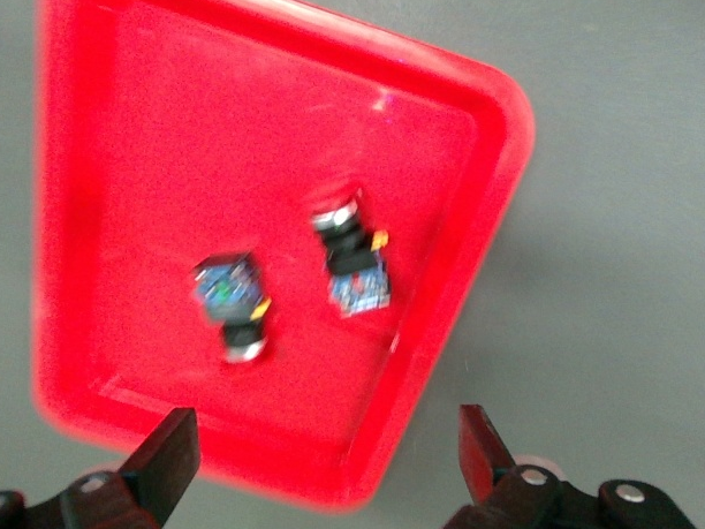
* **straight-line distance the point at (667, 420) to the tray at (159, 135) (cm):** 40.0
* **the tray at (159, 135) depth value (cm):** 27.7
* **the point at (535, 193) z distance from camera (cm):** 26.9
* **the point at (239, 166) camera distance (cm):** 28.0
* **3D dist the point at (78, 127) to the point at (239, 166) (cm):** 9.6
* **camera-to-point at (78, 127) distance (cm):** 26.8
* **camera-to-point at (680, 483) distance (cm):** 33.7
